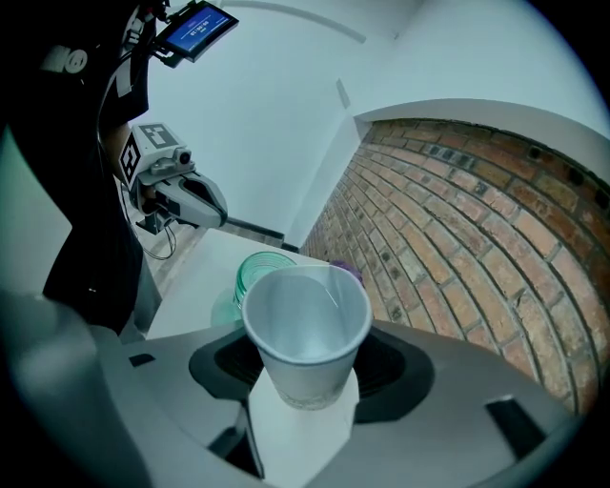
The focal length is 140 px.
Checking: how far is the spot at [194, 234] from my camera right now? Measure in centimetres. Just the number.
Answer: 118.8
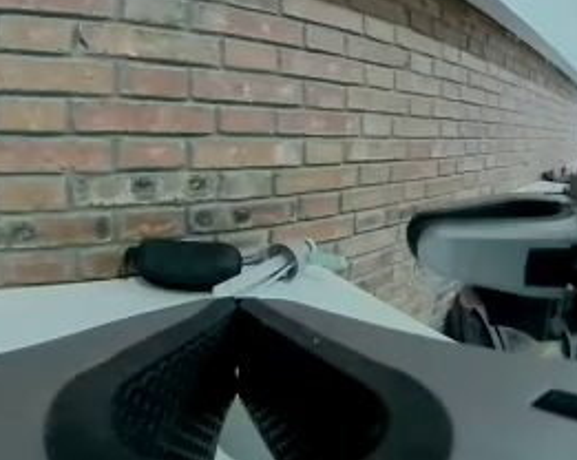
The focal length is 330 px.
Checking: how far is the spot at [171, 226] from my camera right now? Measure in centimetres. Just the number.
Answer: 55.0
